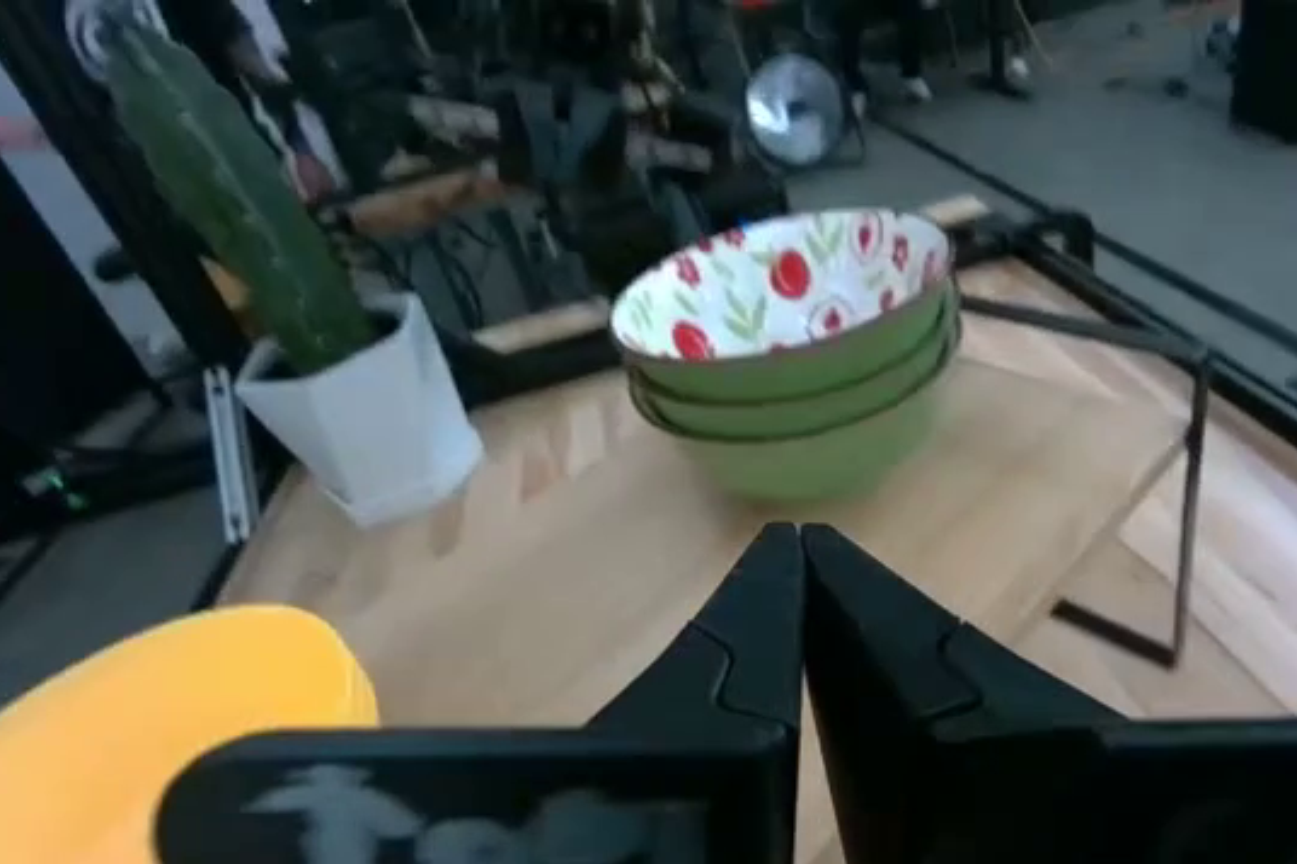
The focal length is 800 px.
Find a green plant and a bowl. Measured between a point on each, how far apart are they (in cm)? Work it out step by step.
Green plant: at (206, 153), depth ≈ 49.9 cm
Bowl: at (787, 303), depth ≈ 32.1 cm
Offset across the image ≈ 38.0 cm
Depth offset = 49.9 - 32.1 = 17.8 cm
Total distance = √(offset across the image² + depth offset²) = √(38.0² + 17.8²) = 42.0 cm
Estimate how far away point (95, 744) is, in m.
0.212
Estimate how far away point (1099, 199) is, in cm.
305.9
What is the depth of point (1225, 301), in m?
2.279
